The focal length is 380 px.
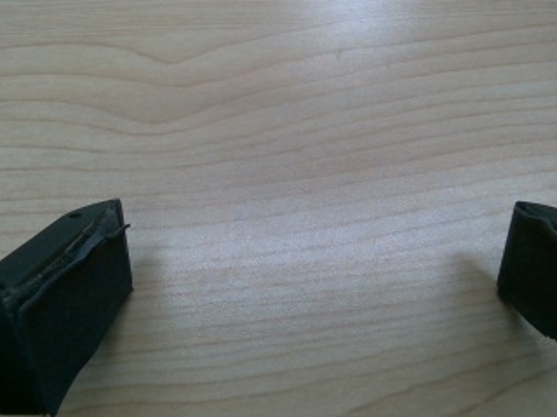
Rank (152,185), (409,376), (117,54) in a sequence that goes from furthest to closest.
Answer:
(117,54), (152,185), (409,376)

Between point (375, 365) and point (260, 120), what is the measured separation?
0.262 ft

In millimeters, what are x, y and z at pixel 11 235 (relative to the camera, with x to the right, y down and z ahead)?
(-78, 8, 108)

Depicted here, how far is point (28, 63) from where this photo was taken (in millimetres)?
134

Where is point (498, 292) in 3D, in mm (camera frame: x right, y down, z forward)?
(58, 22, 100)

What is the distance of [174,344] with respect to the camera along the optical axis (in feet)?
0.314

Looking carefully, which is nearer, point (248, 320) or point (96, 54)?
point (248, 320)

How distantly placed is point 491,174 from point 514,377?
0.057 metres

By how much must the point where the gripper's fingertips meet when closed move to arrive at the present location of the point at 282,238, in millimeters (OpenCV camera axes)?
(-7, 1, -6)

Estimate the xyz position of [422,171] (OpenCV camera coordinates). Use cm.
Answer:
(4.4, -1.1, 11.5)

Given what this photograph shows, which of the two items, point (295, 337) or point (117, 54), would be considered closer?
point (295, 337)

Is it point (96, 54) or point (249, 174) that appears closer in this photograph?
point (249, 174)

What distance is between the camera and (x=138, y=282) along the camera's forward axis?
10.2 centimetres

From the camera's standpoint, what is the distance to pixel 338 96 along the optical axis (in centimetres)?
12.7

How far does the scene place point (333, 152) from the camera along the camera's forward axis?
118 millimetres

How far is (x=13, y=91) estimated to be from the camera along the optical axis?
0.425 ft

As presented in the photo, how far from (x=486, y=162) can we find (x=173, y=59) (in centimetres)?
11.0

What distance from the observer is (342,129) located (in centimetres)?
12.2

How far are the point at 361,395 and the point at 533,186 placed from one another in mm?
79

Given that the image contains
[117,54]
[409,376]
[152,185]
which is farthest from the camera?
[117,54]

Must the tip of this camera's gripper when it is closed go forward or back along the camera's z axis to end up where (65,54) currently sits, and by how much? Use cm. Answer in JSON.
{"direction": "forward", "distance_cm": 2.2}

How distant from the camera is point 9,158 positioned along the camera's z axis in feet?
0.390

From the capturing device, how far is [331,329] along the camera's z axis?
9.7 centimetres

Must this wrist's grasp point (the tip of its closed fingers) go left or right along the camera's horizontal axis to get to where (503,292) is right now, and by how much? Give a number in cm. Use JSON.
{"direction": "right", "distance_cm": 4.9}

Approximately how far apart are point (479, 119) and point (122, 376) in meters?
0.129

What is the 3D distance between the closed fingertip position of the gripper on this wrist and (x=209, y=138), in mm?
44

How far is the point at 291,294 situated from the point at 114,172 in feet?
0.216
